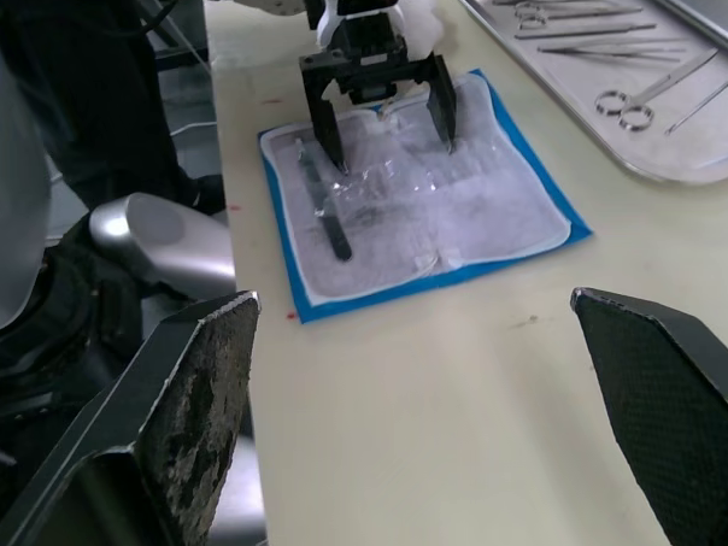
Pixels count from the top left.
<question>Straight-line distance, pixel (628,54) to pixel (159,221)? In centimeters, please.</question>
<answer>46.0 centimeters</answer>
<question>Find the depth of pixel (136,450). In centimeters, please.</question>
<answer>5.5 centimeters</answer>
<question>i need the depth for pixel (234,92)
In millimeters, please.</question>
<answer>397 millimeters</answer>
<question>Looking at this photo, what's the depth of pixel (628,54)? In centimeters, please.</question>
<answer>38.1 centimeters</answer>
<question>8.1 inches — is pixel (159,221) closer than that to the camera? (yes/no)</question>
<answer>no</answer>
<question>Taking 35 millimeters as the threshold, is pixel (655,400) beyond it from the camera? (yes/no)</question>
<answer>yes</answer>
